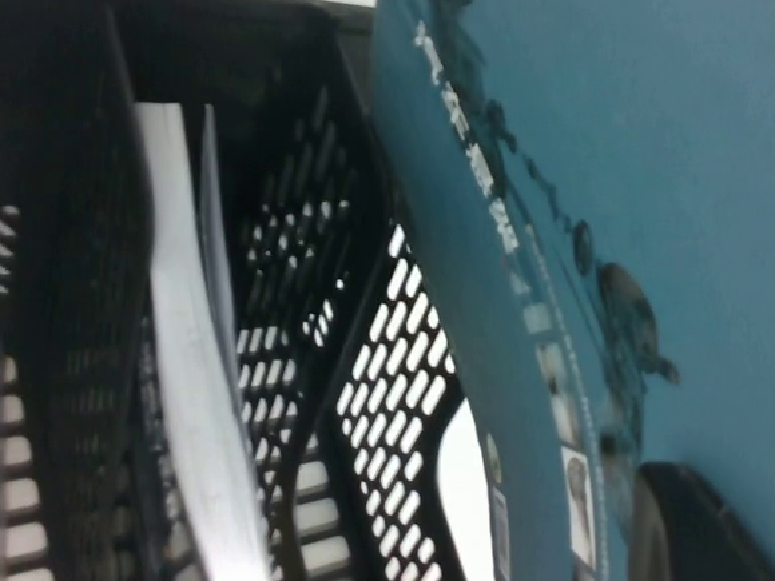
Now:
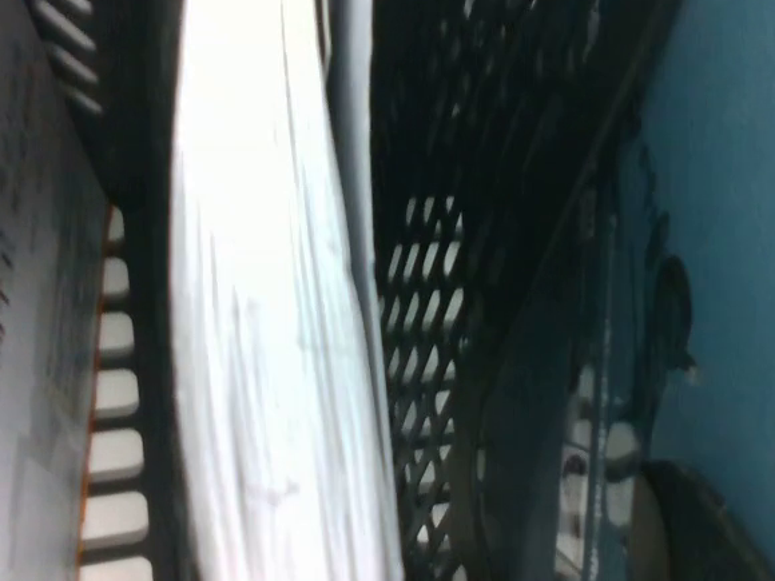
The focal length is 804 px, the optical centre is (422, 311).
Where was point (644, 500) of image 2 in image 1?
on the gripper
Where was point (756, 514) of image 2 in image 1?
on the gripper
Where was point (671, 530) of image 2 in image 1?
on the gripper
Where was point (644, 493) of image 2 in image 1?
on the gripper
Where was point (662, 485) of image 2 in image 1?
on the gripper
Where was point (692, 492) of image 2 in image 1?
on the gripper
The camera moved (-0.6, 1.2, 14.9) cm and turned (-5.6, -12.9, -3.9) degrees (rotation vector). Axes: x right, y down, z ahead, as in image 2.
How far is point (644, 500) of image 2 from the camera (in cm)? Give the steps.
Match in image 1: it moves with the camera, so can't triangulate
Estimated depth ≈ 10.5 cm
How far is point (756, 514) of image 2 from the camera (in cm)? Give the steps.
Match in image 1: it moves with the camera, so can't triangulate
Estimated depth ≈ 9.0 cm
